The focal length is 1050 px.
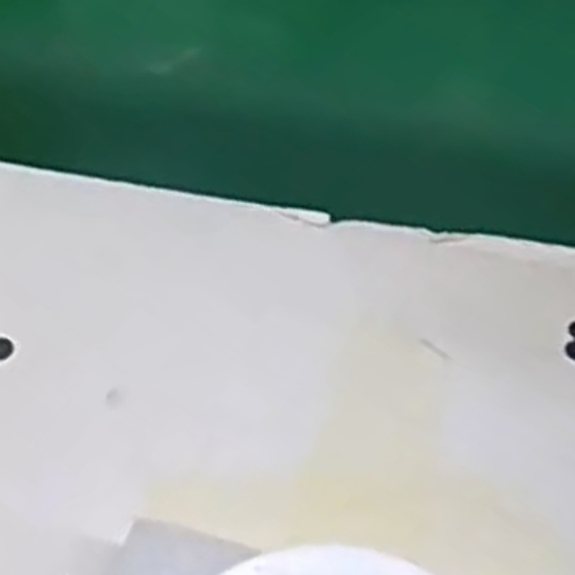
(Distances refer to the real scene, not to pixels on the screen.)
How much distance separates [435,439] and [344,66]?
1.00 meters

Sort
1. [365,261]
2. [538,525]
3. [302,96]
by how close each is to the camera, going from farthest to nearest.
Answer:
[302,96], [365,261], [538,525]

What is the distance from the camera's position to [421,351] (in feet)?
1.40

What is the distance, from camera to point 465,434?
1.318ft

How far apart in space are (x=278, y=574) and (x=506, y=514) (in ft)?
0.56

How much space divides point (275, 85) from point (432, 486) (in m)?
1.05

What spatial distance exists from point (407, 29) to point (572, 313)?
93.5 centimetres

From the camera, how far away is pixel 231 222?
469 mm

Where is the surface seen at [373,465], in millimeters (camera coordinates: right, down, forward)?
(30, 62, 389)

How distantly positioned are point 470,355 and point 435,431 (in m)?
0.04

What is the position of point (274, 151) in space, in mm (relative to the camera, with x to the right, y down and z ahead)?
(-18, -184, 1412)

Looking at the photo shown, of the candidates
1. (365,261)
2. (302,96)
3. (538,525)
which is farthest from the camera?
(302,96)

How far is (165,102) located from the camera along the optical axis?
4.612 feet

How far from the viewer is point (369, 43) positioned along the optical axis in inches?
52.26

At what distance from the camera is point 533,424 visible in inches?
16.02

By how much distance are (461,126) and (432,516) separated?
1013mm

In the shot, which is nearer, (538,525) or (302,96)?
(538,525)

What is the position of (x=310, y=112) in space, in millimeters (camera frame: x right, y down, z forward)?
(31, -232, 1376)

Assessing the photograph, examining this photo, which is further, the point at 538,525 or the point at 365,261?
the point at 365,261

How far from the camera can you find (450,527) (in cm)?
37.4

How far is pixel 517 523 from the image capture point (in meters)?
0.38

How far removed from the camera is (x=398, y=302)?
17.34 inches
